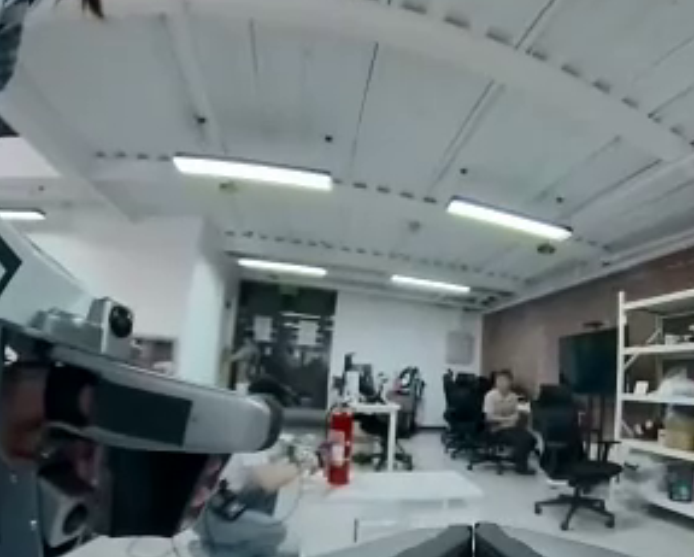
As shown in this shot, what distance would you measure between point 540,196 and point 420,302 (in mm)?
3200

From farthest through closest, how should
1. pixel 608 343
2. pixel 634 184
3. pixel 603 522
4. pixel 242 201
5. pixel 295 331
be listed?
pixel 295 331
pixel 242 201
pixel 608 343
pixel 634 184
pixel 603 522

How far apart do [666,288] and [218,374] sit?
6.12 meters

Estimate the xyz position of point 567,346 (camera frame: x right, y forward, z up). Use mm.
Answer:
(2524, 3644, -728)

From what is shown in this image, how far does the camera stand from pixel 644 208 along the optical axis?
2736mm

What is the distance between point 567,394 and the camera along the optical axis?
2639mm

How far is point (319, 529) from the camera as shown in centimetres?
161.0

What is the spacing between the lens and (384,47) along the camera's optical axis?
2.06 metres

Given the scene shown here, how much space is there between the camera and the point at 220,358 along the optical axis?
582.8 centimetres

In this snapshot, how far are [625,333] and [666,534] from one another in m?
1.83

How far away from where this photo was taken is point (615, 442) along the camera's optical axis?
2.14 metres

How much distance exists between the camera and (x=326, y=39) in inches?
82.34

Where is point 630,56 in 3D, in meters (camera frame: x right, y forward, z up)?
(1.405, 1.514, 1.329)

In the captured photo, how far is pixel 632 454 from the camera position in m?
2.28

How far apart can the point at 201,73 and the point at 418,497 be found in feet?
9.75

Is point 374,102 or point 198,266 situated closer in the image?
point 374,102

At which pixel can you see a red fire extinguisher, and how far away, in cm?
(338, 444), 191.7 cm

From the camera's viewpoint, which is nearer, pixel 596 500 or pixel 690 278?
pixel 596 500
